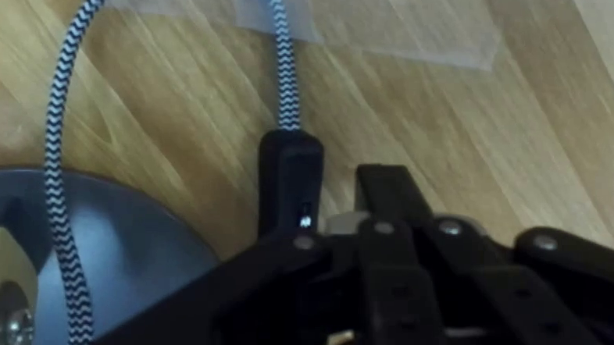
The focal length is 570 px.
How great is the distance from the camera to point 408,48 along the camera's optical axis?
190 mm

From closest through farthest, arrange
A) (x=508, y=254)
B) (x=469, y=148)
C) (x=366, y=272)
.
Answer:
(x=366, y=272), (x=508, y=254), (x=469, y=148)

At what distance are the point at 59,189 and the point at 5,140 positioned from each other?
0.096ft

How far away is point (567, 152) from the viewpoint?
211 mm

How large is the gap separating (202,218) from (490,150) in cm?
10.4

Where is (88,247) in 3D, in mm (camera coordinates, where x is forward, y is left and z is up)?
(185, 71, -24)

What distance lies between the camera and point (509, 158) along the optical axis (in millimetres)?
208

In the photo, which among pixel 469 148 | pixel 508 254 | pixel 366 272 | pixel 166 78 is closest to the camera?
pixel 366 272

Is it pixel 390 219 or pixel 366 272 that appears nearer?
pixel 366 272

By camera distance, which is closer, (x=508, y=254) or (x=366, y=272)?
(x=366, y=272)

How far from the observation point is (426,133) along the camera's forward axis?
0.20 m

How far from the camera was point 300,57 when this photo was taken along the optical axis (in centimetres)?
18.5

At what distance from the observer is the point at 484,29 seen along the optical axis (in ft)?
0.63

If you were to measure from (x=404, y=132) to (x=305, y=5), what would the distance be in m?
0.06

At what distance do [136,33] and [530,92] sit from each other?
0.440 ft

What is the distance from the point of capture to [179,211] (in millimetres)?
195

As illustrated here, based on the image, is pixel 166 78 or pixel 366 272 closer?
pixel 366 272

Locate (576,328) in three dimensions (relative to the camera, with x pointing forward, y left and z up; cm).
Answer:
(9.1, -4.1, -2.4)

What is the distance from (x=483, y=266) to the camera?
10.9 cm

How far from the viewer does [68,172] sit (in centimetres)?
18.0

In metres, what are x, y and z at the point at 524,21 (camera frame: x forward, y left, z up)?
(0.193, -0.073, 0.051)

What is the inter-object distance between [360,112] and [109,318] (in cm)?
10.9
